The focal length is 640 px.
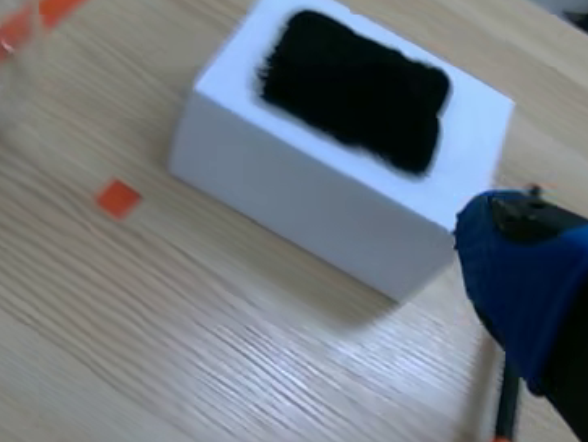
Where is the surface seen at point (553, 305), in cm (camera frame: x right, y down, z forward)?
(3.7, 1.2, 9.2)

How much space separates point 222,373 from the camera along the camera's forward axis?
31.7 cm

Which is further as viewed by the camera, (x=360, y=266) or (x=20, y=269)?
(x=360, y=266)

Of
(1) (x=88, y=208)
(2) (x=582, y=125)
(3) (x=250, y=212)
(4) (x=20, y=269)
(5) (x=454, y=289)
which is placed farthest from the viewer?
(2) (x=582, y=125)

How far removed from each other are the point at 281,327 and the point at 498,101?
0.173 meters

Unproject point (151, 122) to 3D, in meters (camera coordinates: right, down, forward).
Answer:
(-0.086, -0.059, 0.374)

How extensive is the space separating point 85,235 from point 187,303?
0.064 meters

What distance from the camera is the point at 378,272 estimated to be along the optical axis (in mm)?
353

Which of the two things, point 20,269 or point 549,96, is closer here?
point 20,269

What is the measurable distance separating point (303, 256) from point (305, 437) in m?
0.099

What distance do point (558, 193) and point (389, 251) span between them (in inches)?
7.48

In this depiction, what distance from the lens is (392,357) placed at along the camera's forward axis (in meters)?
0.353

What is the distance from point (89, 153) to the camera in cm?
35.1

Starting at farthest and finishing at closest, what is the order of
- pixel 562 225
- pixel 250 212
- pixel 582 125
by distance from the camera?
pixel 582 125
pixel 250 212
pixel 562 225

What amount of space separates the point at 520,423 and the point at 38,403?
25.4 centimetres

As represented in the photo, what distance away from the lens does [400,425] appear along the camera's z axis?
336mm

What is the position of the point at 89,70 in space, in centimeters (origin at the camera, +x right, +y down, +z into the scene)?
(-12.5, -9.2, 37.7)

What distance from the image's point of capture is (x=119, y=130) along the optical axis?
1.196 ft

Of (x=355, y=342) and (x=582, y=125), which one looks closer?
(x=355, y=342)

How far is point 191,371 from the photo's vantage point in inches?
12.31

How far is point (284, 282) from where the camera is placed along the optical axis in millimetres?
353

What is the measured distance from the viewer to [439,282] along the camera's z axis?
15.21 inches

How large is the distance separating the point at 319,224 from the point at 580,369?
0.827 feet
